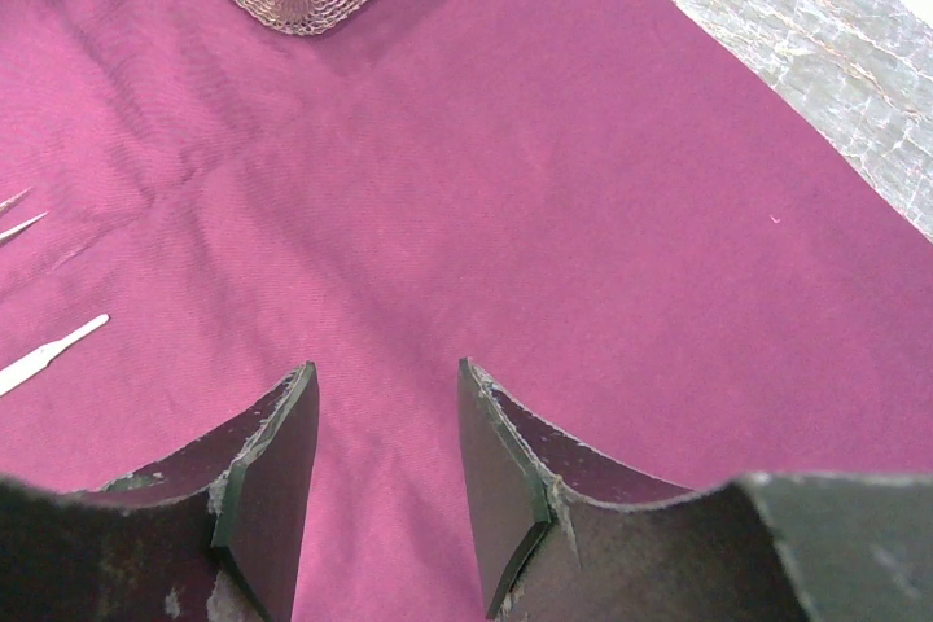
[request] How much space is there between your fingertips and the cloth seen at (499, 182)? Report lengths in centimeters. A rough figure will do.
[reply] 18 centimeters from the fingertips.
